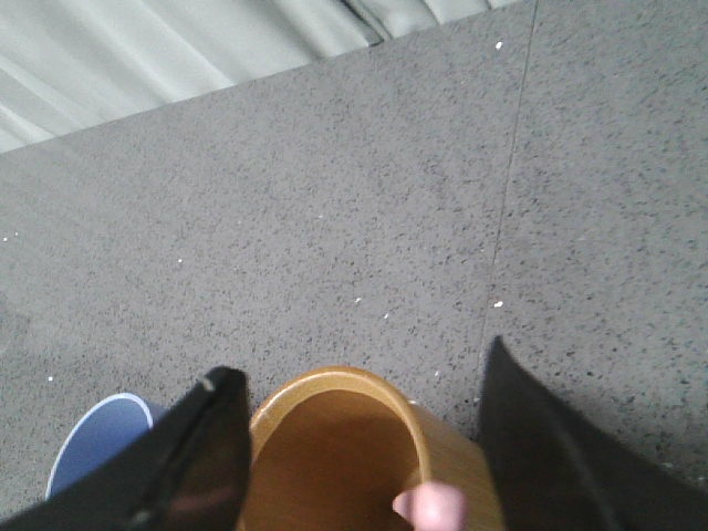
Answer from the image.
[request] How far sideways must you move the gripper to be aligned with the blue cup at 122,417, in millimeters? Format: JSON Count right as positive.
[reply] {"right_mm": -134}
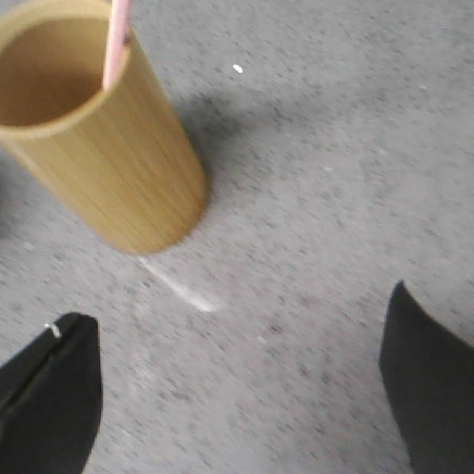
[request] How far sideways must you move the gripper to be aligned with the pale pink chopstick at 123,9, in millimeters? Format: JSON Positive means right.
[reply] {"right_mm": -46}
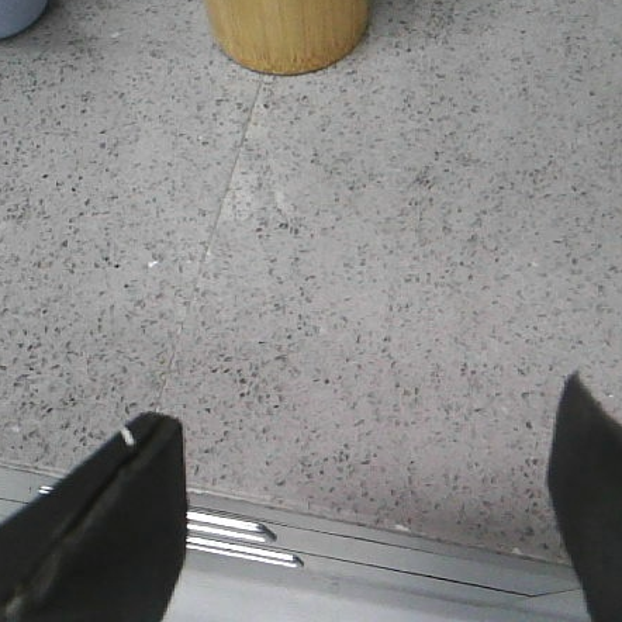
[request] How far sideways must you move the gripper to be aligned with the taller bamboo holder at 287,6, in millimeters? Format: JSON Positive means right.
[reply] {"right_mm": -31}
